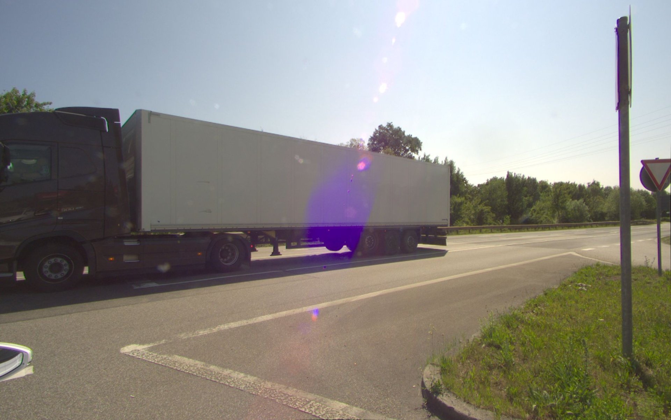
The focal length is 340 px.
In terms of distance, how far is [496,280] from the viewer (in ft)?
27.5

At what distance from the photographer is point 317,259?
501 inches

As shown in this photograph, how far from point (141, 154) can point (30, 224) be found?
8.42ft

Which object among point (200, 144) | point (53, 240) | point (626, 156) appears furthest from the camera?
point (200, 144)

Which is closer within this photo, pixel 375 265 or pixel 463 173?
pixel 375 265

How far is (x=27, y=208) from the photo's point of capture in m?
6.87

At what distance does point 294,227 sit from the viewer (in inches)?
437

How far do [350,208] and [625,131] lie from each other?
9.79 meters

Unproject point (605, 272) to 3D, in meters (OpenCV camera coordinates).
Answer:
(6.87, 1.38, 8.73)

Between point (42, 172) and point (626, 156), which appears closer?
point (626, 156)

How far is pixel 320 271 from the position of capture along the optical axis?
397 inches

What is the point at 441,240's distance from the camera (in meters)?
17.2

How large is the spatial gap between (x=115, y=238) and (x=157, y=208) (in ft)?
4.80

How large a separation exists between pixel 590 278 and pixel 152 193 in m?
10.4

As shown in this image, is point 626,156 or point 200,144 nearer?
point 626,156

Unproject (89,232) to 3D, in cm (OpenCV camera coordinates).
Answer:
(-541, 33, 752)

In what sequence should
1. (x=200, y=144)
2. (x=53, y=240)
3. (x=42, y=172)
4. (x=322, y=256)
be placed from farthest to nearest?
(x=322, y=256)
(x=200, y=144)
(x=53, y=240)
(x=42, y=172)

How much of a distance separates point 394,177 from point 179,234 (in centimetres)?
843

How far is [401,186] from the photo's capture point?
14.6 meters

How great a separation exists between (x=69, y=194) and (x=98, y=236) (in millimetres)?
998

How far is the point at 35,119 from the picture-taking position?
699cm

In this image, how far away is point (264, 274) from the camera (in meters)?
9.35

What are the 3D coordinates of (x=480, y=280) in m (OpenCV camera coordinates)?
(3.51, 1.49, 8.36)
